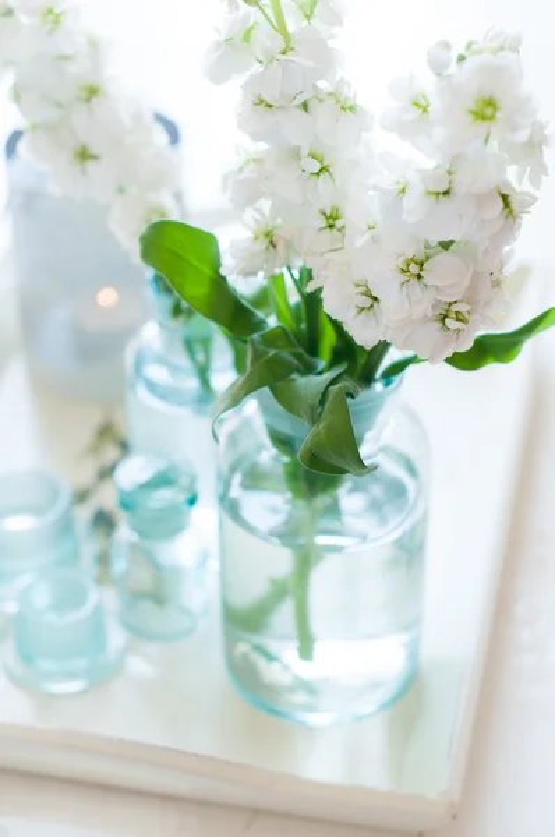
[request] Give me the depth of the green stem @ column 303, row 603. Report lengths in inches.
[reply] Estimated at 33.1 in.
[request] Straight-line distance, the clear glass bottle @ column 322, row 561 to the green leaf @ column 198, row 275? Report lengths in inches.
[reply] roughly 5.6 in
[request] How far away from the viewer does point column 38, row 417 sit? Report lengths in inches.
[reply] I'd say 40.8 in.
[request] Between point column 444, row 76 and the clear glass bottle @ column 322, row 561, which is at greater depth?
[reply] My answer is the clear glass bottle @ column 322, row 561.
[request] Is the gap between the camera and the glass bottle neck @ column 359, row 408 smaller than 60 in?
[reply] yes
[request] In this picture, how far from the camera is the green leaf @ column 198, row 275? Report lengths in inches.
[reply] Approximately 30.6 in.
